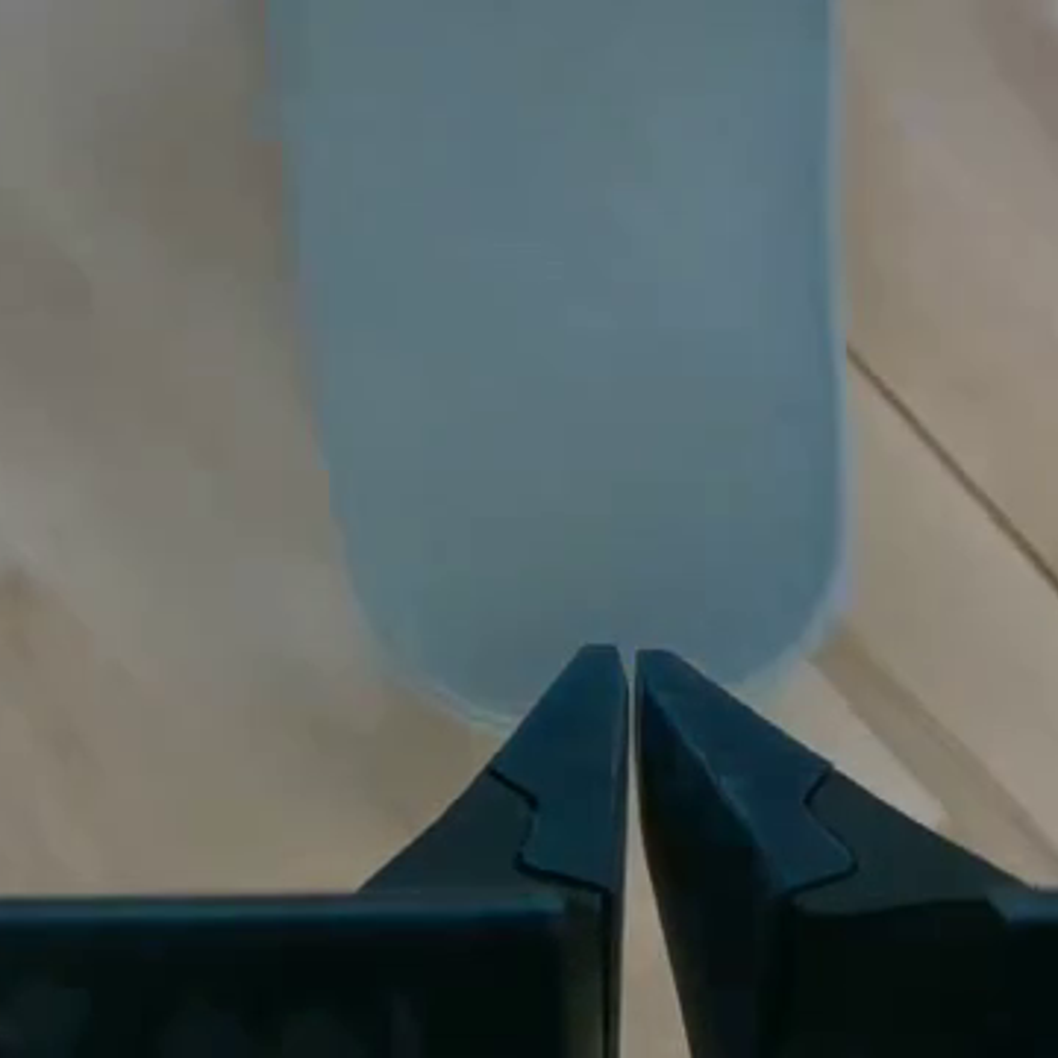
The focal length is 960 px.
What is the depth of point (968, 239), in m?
0.182
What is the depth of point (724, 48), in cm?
17.7
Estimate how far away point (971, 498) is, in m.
0.178
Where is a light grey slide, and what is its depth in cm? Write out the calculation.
Location: (559, 151)
Edges: (310, 363), (839, 347)
Size in pixels = sqrt((839 - 310)^2 + (363 - 347)^2) = 529 px
Real size ≈ 9.5 cm
Distance from the camera = focal length * real size / size in pixels = 960 * 9.5 / 529 = 17.2 cm
